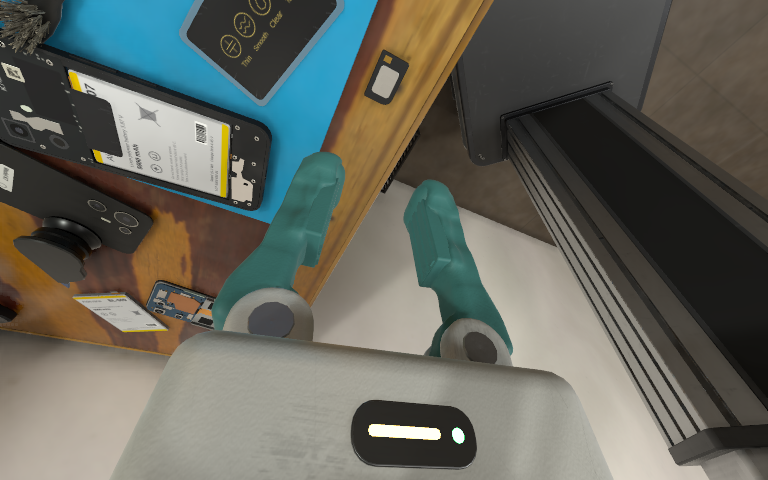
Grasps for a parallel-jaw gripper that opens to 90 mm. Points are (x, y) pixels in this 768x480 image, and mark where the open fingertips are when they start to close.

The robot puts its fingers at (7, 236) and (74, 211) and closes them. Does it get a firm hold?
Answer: No

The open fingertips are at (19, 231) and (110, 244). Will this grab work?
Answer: Yes

